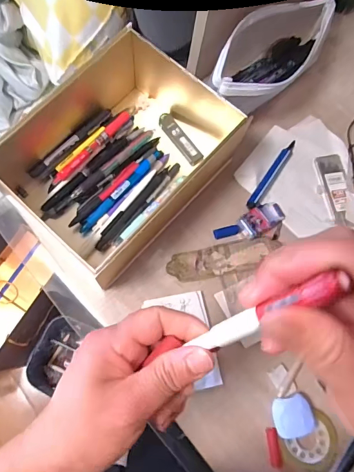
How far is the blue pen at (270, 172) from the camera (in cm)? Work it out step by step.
Edge pixels: (294, 140), (248, 209)
Actual span parallel to the image plane ≈ 10.8 cm
Span in the image = √((294 − 248)² + (209 − 140)²) = 83 px
Focal length ≈ 380 px
Depth = focal length × actual span ÷ span in the image = 380 × 10.8 ÷ 83 = 49.4 cm
